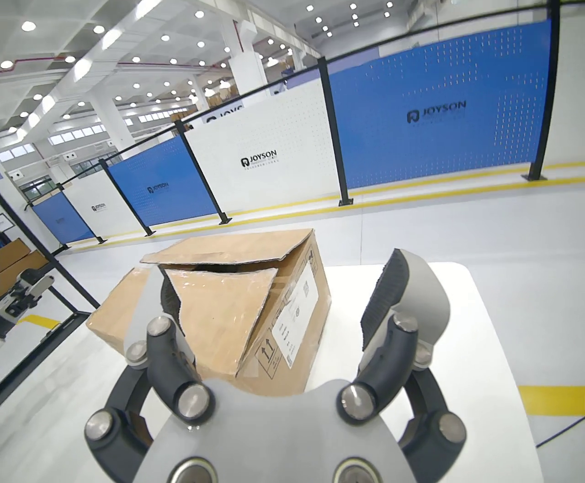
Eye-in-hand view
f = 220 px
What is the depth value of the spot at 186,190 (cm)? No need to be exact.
257 cm
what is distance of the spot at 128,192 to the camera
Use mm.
2732 mm
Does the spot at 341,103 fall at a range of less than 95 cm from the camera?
no
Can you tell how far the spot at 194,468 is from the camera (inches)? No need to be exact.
2 in
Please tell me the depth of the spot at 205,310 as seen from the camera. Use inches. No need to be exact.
10 in
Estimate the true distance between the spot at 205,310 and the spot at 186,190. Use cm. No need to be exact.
261 cm
